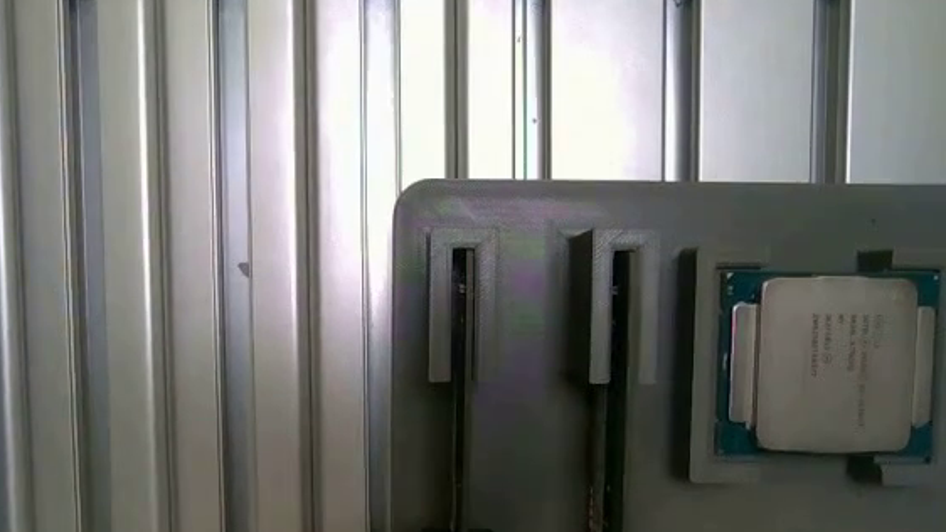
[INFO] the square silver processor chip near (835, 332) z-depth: 15.6 cm
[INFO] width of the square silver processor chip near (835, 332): 3.8 cm
